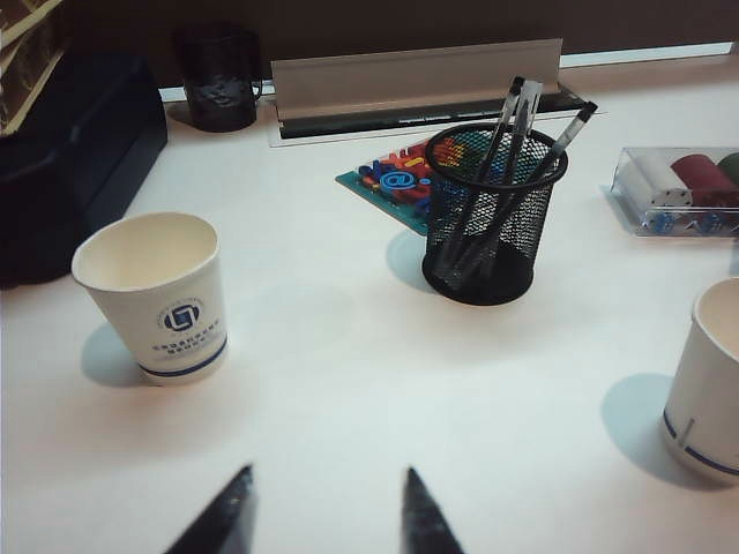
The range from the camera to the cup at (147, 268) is 31.6 centimeters.
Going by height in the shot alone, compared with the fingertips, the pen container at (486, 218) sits higher.
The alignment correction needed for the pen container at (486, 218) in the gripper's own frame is 7.4 centimeters to the right and 4.6 centimeters down.
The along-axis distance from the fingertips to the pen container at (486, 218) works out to 23.9 centimeters.
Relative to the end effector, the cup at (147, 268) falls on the left.
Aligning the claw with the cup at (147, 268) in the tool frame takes 13.2 centimeters to the left and 6.8 centimeters down.
